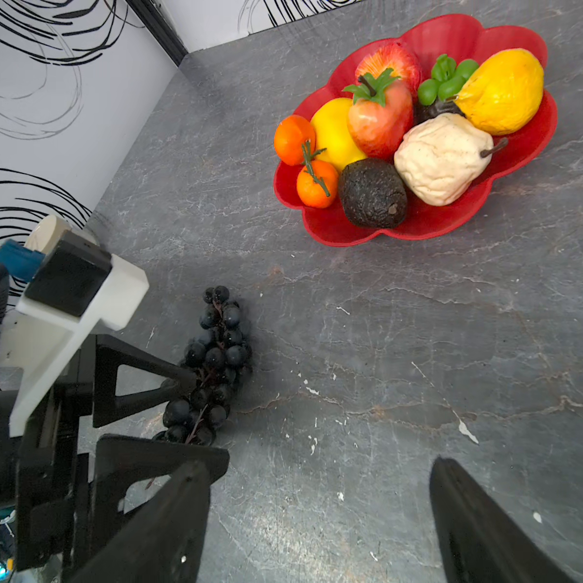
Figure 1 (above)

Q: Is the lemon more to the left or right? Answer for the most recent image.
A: Right
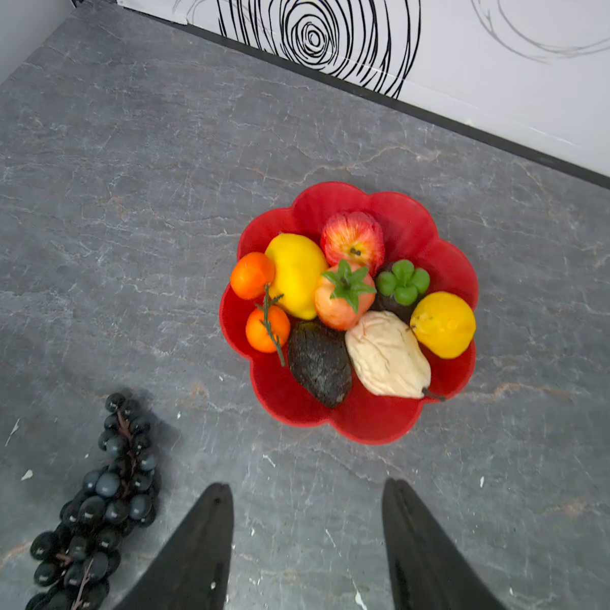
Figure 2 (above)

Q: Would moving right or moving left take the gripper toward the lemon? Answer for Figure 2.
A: Right
